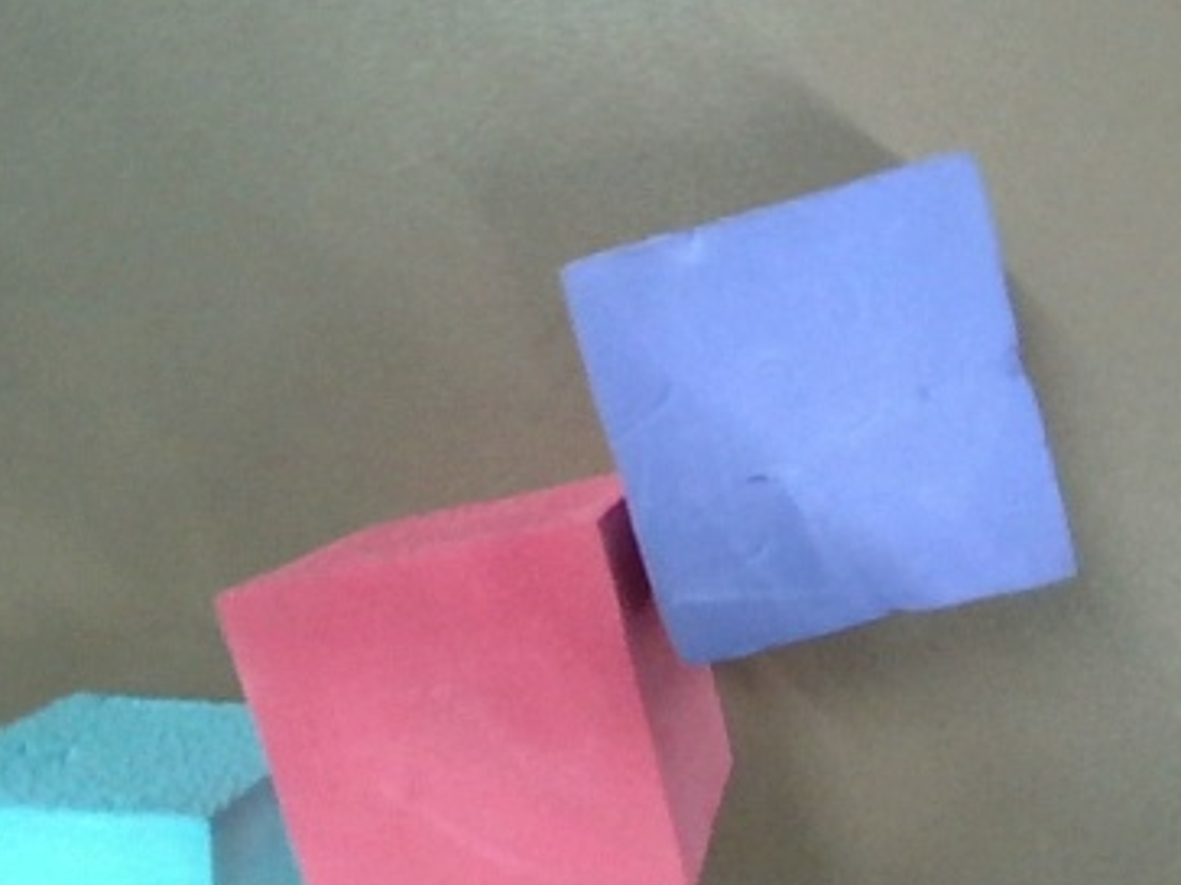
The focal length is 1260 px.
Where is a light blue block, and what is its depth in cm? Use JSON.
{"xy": [815, 403], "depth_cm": 17.3}
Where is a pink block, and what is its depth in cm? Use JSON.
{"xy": [498, 747], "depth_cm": 18.5}
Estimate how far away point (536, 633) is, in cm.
18.1
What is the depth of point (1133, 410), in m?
0.226
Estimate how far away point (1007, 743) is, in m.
0.240
